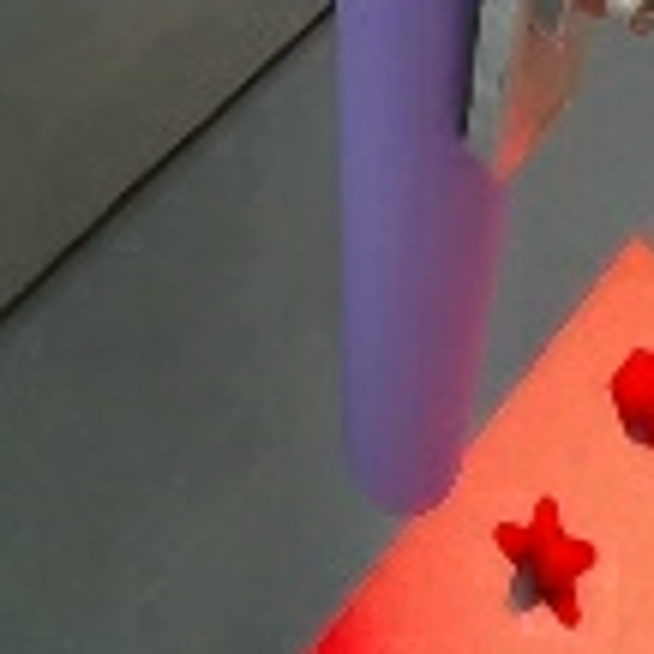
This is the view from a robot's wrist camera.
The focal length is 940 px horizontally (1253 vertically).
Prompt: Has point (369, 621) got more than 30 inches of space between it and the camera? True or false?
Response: false

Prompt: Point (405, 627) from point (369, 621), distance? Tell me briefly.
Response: Best guess: 0.5 inches.

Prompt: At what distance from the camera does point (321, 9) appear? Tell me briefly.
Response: 19.7 inches from the camera.

